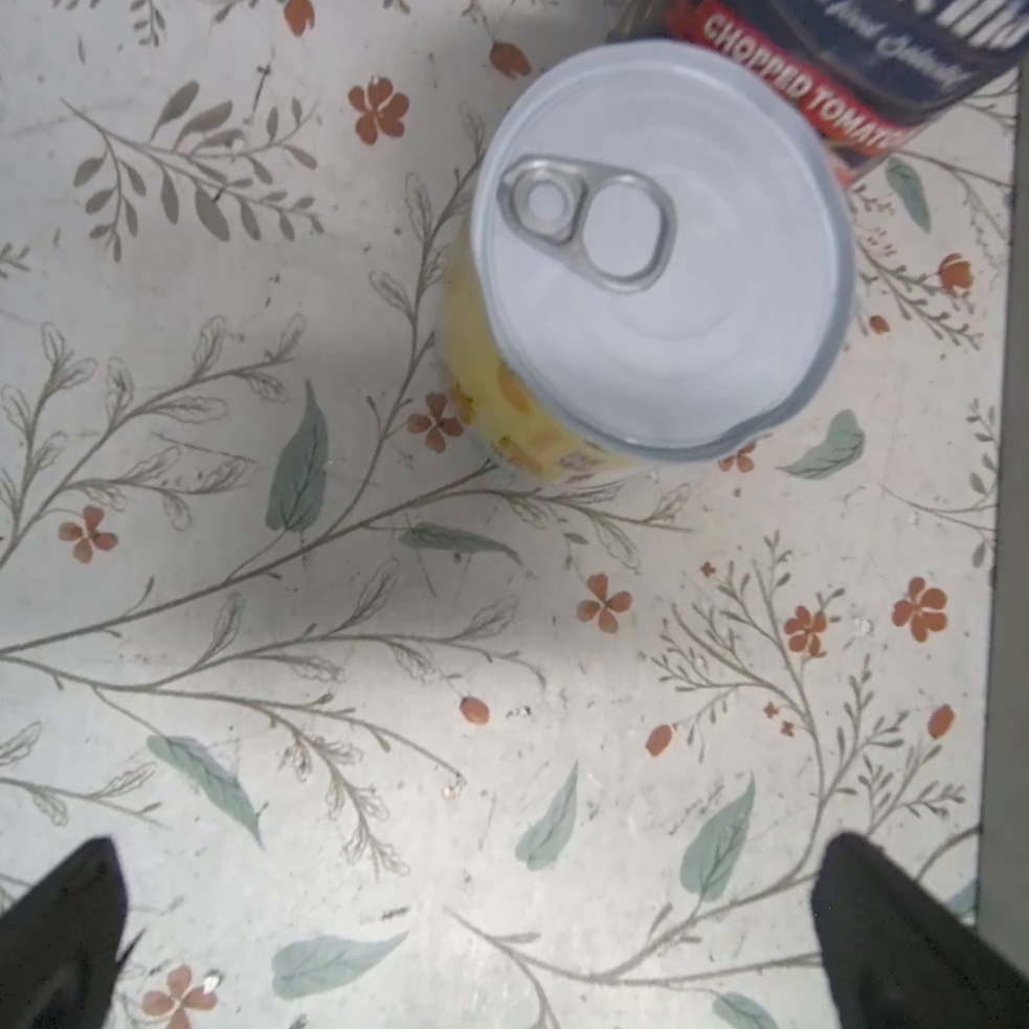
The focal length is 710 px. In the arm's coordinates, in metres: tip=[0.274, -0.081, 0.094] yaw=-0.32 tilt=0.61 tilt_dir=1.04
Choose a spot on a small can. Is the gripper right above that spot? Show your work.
Small can: pixel (647, 300)
Spot straight below the gripper: (414, 739)
Offset right in the image ≈ 0.037 m
Offset up in the image ≈ 0.084 m
Image right, in the arm's axes = (cos(yaw), sin(yaw)) = (cos(-0.32), sin(-0.32)) = (0.949, -0.315)
Image up, in the arm's axes = (-sin(yaw), cos(yaw)) = (0.315, 0.949)
Move = offset right × image right + offset up × image up = 0.037 × (0.949, -0.315) + 0.084 × (0.315, 0.949) = (0.062, 0.068) m
Target = tip + move = (0.274, -0.081) + (0.062, 0.068) = (0.336, -0.013) m
Length of the move = √(0.062² + 0.068²) = 0.092 m
Lined up (within 0.02 m)? 0.092 ≥ 0.02, so no
